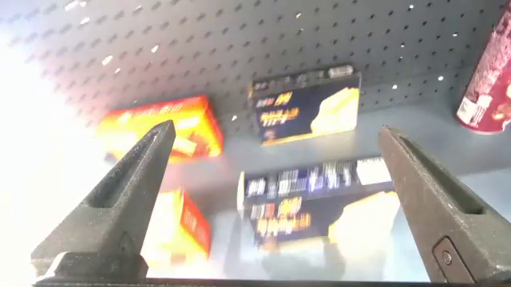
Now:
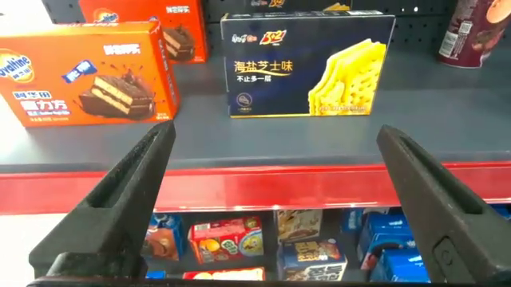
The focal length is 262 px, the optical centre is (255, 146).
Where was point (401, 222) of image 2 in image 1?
hidden
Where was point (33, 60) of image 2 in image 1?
hidden
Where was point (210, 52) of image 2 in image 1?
[224, 135]
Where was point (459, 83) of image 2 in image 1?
[479, 161]
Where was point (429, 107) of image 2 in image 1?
hidden
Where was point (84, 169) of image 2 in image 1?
out of view
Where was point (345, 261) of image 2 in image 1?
out of view
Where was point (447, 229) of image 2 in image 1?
on the gripper
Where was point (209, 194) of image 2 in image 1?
out of view
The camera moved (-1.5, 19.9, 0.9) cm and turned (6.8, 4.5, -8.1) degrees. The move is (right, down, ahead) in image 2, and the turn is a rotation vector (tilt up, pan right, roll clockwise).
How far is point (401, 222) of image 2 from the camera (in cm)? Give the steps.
Match in image 1: hidden, so can't triangulate
Depth by eye ≈ 51.2 cm
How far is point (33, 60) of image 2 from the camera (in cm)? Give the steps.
Match in image 1: hidden, so can't triangulate
Depth by eye ≈ 25.3 cm
